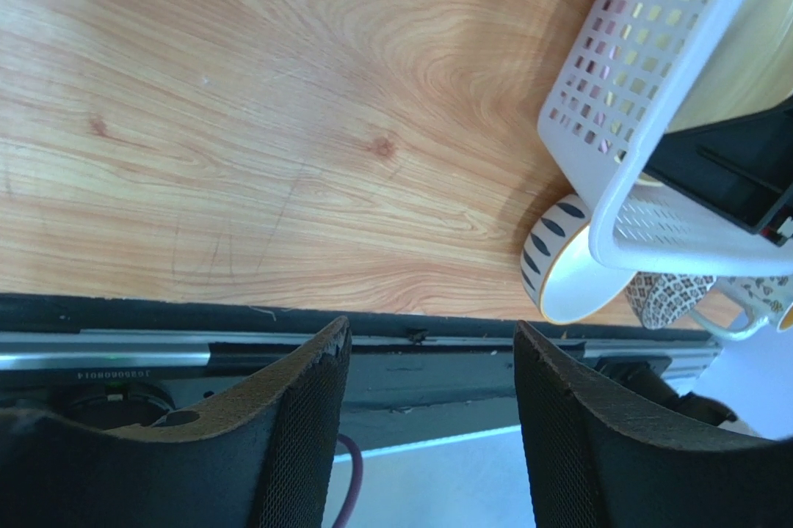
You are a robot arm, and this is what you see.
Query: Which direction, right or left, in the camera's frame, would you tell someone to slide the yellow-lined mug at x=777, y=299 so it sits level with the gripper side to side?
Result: left
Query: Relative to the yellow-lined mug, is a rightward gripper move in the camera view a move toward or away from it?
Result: toward
